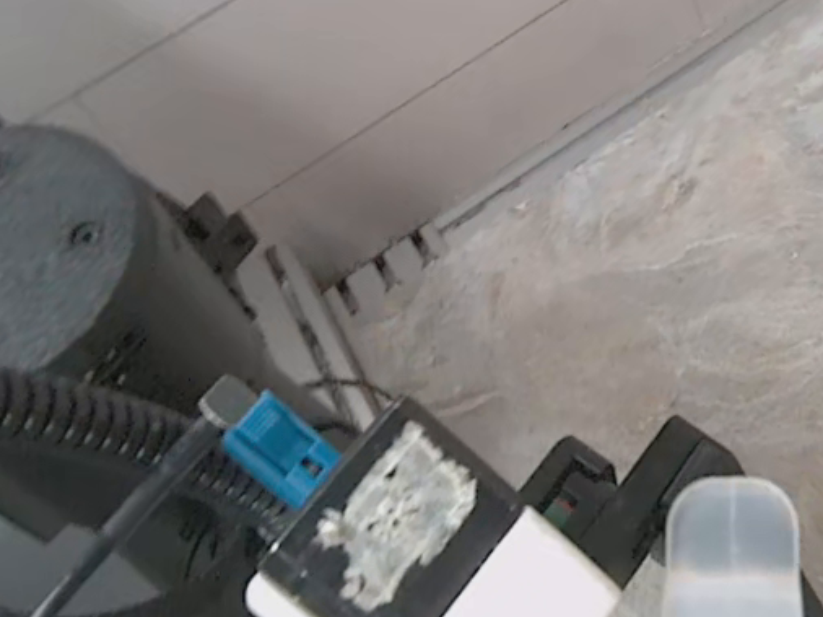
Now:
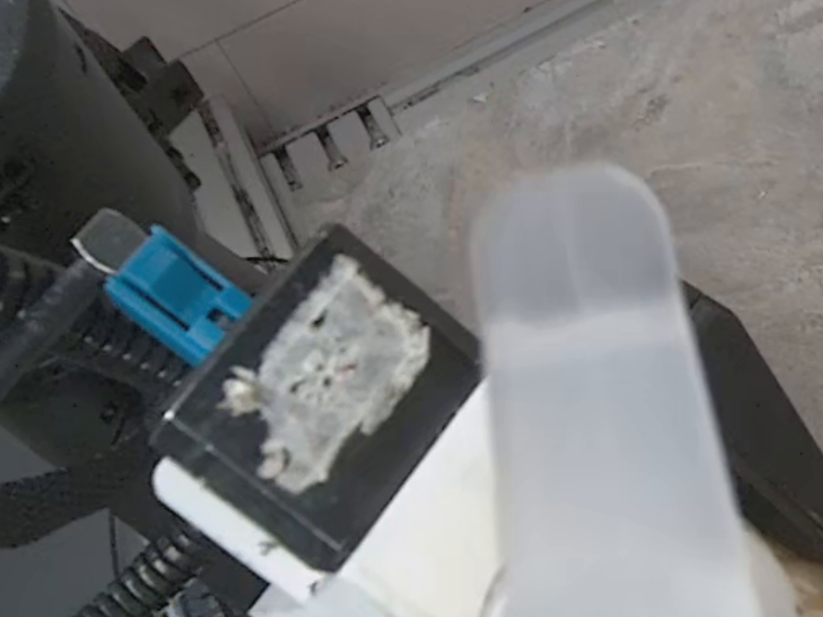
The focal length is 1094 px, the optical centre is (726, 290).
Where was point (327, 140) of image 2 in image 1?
[383, 267]
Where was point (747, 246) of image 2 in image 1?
[783, 307]
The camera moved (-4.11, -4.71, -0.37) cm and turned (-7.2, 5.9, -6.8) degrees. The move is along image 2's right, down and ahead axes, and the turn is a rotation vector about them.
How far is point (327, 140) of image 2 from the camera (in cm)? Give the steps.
Match in image 1: (383, 267)
Lens distortion: small, but non-square pixels can throw off triangulation
Estimated depth ≈ 74.0 cm
